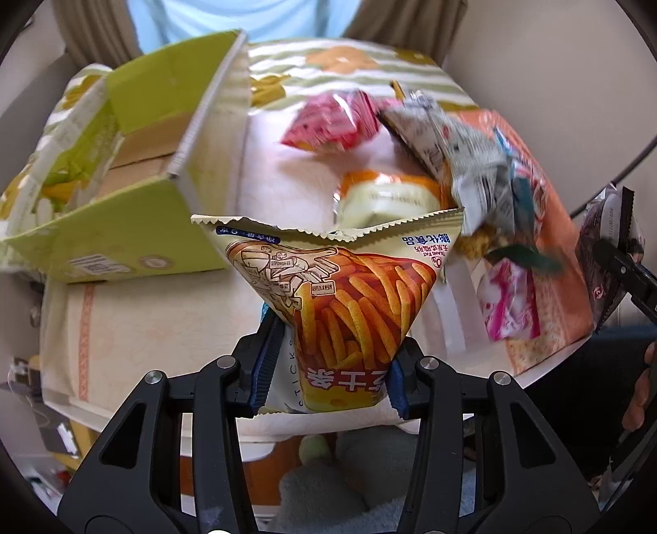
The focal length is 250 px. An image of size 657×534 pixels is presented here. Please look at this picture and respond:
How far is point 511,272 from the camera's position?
21.0cm

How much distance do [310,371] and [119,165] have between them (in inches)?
16.29

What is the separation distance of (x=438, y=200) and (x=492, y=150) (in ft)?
0.24

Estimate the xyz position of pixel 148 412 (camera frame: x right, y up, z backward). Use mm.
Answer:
(-51, -45, -47)

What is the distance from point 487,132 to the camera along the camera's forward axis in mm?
370

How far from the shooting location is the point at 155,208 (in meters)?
0.12

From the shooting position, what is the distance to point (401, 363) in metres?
0.08

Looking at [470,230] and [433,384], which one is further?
[470,230]

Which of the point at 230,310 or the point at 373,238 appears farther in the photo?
the point at 230,310

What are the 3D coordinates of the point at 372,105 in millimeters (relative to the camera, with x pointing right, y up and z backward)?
(51, 170, -257)

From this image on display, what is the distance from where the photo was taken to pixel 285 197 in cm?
27.4

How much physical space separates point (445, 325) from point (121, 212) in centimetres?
26.7

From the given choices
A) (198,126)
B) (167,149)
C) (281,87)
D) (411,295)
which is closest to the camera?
(411,295)

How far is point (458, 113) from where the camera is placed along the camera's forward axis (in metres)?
0.40

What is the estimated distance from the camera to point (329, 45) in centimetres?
88.0

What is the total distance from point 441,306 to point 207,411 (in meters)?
0.21

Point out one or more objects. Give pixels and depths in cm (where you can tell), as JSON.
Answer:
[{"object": "grey pack", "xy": [451, 148], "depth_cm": 19.5}, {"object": "orange-and-white pack", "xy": [386, 197], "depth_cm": 20.6}, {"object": "pink pack", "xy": [332, 123], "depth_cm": 23.8}, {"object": "table", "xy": [156, 296], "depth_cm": 21.0}, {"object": "orange cloth", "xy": [563, 263]}]

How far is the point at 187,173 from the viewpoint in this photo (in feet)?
0.39
